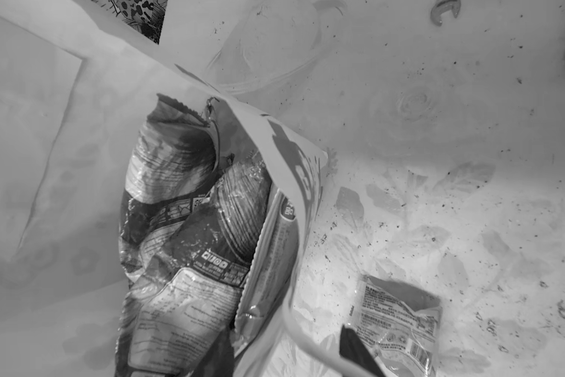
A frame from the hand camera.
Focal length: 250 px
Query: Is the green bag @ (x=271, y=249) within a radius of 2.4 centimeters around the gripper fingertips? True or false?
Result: False.
